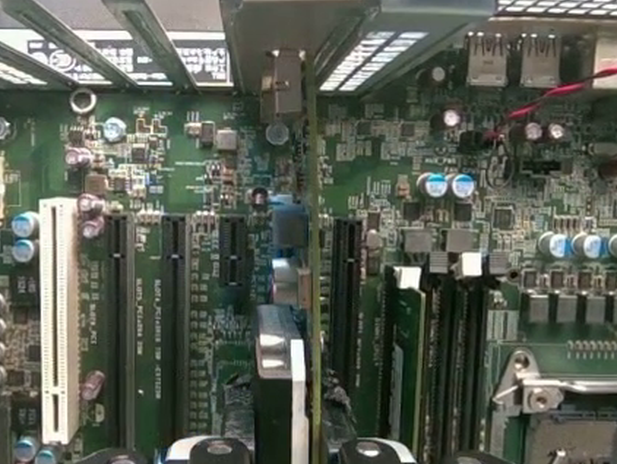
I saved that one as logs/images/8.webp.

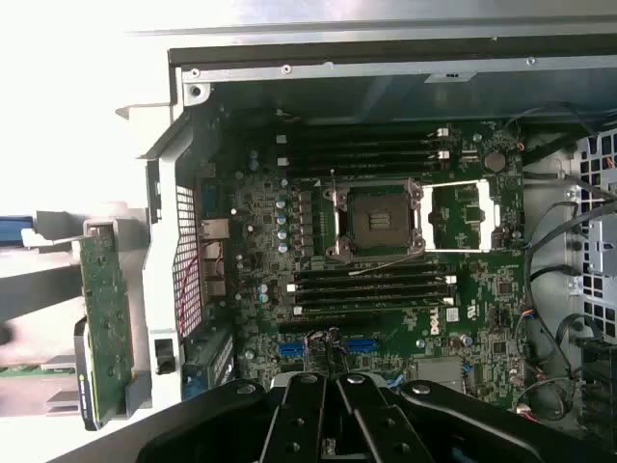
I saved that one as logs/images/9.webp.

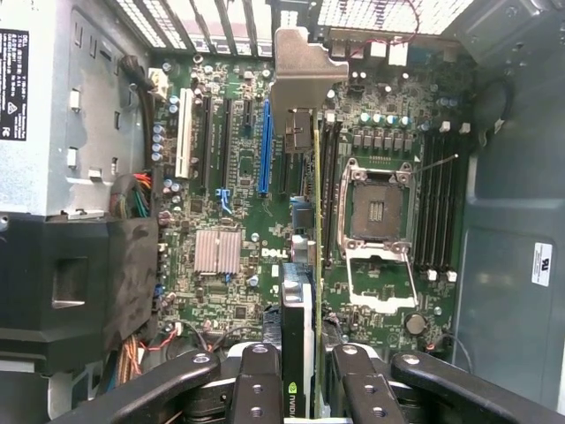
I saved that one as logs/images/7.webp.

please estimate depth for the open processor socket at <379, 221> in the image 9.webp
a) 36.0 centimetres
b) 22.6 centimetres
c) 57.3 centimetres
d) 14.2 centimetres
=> a)
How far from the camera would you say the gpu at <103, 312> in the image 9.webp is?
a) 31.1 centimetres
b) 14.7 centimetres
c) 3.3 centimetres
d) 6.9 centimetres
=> a)
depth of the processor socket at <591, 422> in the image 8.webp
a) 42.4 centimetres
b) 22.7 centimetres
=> b)
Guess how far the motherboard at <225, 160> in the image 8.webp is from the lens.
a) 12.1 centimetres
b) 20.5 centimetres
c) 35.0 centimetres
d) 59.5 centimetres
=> b)
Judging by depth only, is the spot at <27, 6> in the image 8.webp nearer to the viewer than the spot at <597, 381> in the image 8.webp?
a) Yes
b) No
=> a)
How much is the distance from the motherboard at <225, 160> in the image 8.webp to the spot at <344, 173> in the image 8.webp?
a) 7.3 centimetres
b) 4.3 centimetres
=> b)
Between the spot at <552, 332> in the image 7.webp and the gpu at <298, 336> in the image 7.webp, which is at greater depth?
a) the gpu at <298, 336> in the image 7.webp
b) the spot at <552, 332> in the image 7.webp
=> b)
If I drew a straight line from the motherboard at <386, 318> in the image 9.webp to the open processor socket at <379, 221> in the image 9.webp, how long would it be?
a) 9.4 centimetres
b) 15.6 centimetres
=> a)
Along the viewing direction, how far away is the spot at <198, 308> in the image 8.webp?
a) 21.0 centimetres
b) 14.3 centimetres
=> a)
